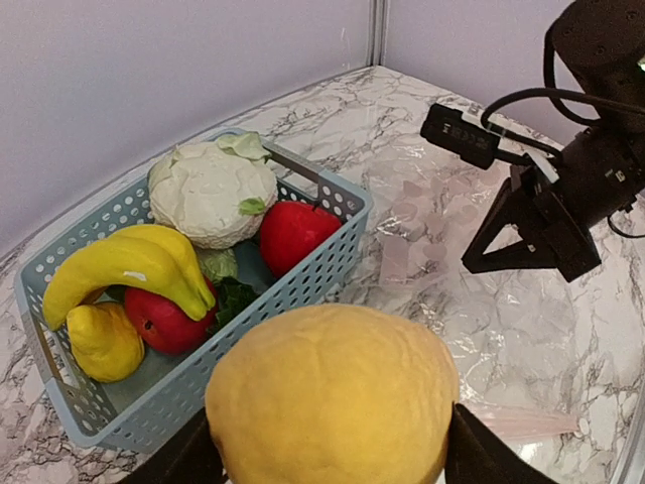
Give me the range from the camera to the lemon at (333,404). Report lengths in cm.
It's about 6.9 cm away.
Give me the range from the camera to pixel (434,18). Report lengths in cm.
It's about 60.4 cm away.
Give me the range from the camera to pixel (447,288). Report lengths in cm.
It's about 32.4 cm away.
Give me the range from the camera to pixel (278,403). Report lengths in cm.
It's about 7.0 cm away.
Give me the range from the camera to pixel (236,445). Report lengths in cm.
It's about 7.0 cm away.
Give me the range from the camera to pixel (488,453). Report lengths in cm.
It's about 6.1 cm away.
